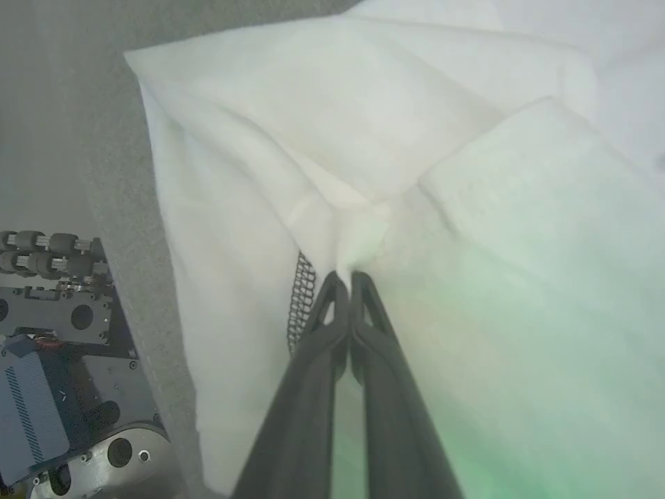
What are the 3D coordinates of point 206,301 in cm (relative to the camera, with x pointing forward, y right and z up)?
(12.2, -4.5, -1.9)

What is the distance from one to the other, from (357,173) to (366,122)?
0.055ft

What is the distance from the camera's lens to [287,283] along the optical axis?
0.113 metres

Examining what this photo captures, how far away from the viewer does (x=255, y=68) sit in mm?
116

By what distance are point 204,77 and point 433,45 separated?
0.256 ft

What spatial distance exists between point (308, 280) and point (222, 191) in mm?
45

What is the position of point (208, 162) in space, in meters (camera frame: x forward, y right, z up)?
(0.122, -0.044, 0.031)

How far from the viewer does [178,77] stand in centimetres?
12.3

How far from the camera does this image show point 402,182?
0.109 m

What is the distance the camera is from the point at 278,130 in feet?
0.376

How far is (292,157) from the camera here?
0.366ft

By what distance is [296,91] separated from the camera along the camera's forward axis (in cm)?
11.4

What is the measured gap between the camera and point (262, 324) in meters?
0.118

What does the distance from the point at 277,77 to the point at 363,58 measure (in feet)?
0.096

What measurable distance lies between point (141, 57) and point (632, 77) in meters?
0.172

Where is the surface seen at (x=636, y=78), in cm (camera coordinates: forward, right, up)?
(10.2, 9.5, 5.4)

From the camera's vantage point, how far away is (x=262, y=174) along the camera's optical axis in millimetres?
112

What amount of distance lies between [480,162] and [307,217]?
0.182 feet
